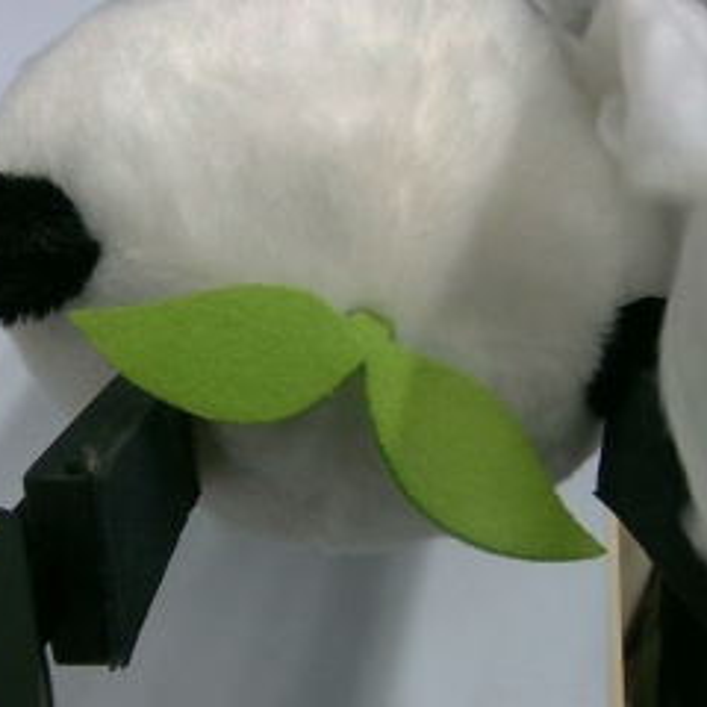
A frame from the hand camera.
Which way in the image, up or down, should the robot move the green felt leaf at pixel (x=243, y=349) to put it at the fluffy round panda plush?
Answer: Up.
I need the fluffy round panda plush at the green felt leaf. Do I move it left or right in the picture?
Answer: Left.
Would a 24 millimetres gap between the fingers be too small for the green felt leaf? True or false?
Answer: False.
